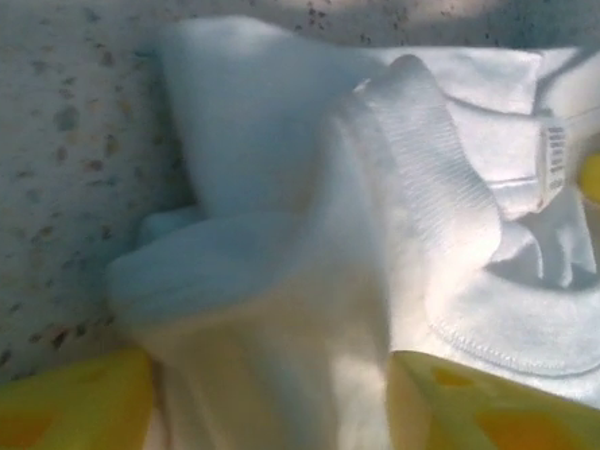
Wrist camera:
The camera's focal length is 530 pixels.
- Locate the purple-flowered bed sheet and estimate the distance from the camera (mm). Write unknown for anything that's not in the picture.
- unknown
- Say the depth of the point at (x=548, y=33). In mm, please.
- Roughly 262 millimetres from the viewpoint.
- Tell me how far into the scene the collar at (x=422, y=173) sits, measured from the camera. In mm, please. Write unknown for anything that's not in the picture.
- The collar at (x=422, y=173) sits about 123 millimetres away.
